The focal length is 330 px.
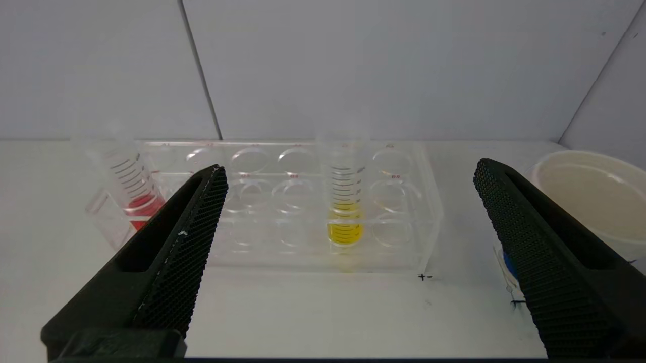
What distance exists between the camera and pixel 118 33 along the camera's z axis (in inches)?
11.98

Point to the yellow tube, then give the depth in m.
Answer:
(345,202), 0.213 m

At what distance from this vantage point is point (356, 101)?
13.83 inches

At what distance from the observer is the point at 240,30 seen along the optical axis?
300 mm

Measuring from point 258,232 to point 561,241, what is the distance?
23.1cm

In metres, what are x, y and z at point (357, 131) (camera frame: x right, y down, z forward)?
(0.037, -0.062, 0.380)

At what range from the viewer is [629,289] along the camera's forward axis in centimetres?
7.0

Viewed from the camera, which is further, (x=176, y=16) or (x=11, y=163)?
(x=11, y=163)

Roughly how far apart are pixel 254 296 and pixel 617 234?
24.7 centimetres

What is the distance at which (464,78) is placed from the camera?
13.02 inches

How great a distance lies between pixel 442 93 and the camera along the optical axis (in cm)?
34.2

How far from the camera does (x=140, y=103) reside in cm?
35.9

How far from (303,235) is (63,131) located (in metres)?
0.334

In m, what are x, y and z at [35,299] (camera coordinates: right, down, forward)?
(-0.224, 0.088, 0.252)

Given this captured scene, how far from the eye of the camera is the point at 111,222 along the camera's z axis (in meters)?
0.304

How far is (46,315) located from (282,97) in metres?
0.272

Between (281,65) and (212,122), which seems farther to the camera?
(212,122)

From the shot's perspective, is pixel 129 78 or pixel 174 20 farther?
pixel 129 78
